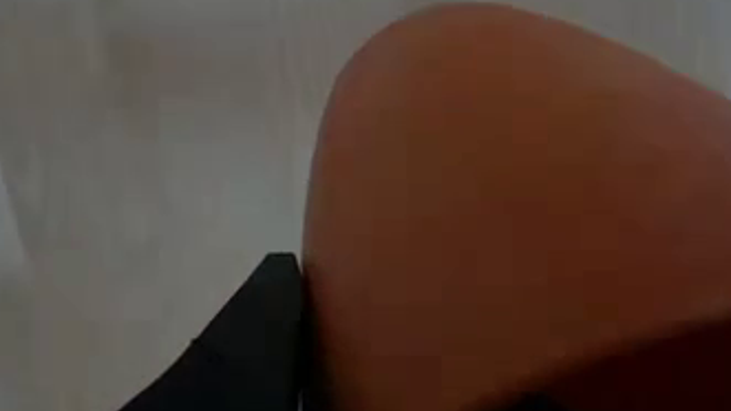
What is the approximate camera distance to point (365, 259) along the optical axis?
9.0 centimetres

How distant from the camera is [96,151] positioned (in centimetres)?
20.5

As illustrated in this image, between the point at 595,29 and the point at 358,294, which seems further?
the point at 595,29

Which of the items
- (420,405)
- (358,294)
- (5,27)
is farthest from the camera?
(5,27)

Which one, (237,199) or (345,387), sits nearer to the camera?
(345,387)

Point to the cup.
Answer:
(584, 253)

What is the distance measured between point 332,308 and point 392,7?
13.6 centimetres

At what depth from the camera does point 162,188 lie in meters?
0.211

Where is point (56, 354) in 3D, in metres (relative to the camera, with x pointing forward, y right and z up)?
(0.223, -0.100, -0.049)

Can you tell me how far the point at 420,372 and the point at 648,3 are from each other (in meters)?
0.177

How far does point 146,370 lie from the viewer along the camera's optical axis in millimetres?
228

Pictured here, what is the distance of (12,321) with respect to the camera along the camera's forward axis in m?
0.218

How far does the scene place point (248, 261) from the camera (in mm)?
221

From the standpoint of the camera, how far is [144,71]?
0.657 feet

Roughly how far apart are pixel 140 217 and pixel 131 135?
0.026 metres

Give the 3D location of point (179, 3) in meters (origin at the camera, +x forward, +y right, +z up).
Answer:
(0.196, -0.053, 0.057)

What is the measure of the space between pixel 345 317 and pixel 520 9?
0.150 m

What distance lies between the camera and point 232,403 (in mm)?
62
